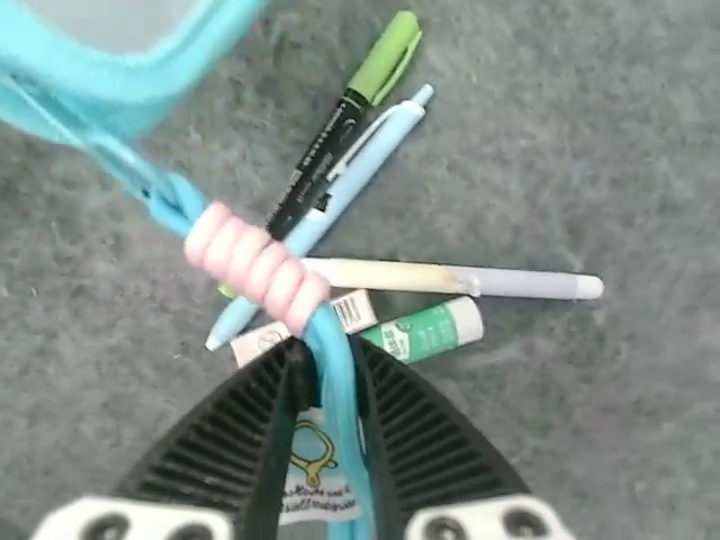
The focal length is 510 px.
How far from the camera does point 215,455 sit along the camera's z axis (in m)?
0.089

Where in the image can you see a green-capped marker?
[340, 109]

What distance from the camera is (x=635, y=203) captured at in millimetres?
245

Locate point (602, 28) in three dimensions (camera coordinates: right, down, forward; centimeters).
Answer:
(10.7, -11.3, 23.7)

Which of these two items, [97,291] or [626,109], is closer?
[97,291]

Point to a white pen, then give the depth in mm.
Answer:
(450, 278), 224 mm

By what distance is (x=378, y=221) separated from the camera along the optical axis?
0.740ft

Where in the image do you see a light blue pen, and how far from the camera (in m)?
(336, 198), 0.213 m

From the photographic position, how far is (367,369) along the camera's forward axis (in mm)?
119

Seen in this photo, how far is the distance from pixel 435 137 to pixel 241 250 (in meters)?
0.136

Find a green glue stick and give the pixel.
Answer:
(421,330)

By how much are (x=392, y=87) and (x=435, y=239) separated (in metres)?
0.069

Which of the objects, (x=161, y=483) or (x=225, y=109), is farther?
(x=225, y=109)

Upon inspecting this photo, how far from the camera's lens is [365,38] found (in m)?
0.219

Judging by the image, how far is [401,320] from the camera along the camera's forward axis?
22.0 centimetres

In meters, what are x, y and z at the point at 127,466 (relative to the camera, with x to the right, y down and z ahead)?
(-0.103, 0.083, 0.215)

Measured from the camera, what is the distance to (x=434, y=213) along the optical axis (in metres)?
0.230

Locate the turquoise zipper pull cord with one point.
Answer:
(336, 370)

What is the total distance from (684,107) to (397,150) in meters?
0.144

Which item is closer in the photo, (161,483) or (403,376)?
(161,483)

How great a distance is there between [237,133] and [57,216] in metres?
0.079

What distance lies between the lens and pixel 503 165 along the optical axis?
233 millimetres
